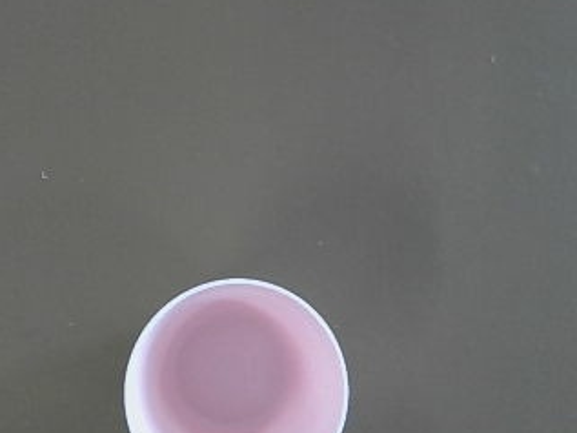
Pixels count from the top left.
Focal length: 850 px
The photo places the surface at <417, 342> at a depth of 37.7 centimetres.
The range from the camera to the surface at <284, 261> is 37.3 centimetres.
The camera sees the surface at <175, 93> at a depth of 37.4 centimetres.
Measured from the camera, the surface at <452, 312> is 38.0 centimetres away.
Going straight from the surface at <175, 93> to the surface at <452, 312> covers 15.7 centimetres.
